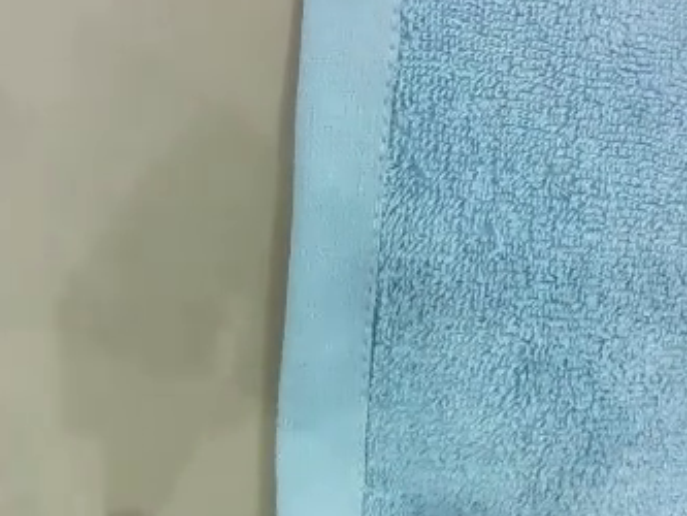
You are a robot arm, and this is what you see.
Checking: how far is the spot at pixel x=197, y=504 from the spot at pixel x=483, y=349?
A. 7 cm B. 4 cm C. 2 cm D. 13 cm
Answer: A
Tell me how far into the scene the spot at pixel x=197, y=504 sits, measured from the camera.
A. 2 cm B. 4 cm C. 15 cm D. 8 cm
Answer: C
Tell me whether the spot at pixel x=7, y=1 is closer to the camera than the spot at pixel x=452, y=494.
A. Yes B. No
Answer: A
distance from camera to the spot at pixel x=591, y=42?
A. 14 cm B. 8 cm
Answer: A
